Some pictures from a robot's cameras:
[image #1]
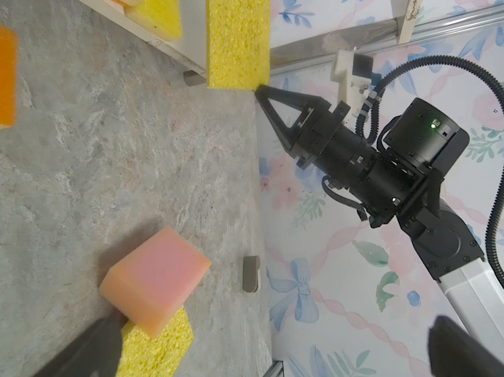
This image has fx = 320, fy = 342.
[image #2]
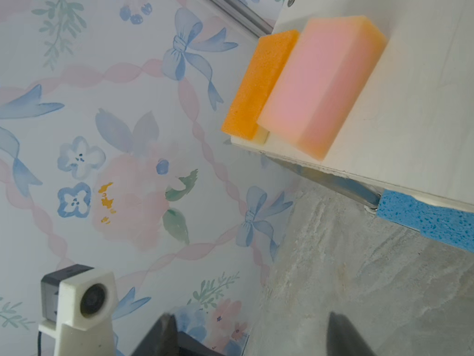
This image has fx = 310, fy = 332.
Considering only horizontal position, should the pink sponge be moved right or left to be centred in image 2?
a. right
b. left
b. left
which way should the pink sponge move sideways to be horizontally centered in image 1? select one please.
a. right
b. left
a. right
